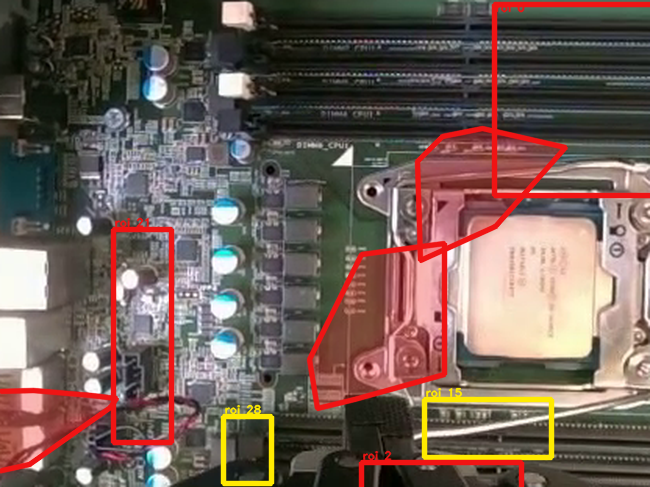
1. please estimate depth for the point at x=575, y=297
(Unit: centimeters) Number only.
18
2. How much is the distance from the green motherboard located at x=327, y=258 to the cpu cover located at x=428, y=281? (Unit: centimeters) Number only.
3
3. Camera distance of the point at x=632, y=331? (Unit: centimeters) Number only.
18
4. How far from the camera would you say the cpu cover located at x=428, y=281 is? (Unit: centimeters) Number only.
19
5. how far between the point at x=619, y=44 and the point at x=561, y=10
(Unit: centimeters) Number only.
2
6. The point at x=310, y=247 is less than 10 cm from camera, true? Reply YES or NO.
NO.
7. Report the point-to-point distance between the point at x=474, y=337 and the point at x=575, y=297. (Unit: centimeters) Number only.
3
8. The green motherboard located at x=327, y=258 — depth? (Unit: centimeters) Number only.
19
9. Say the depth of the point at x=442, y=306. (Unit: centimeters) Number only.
19
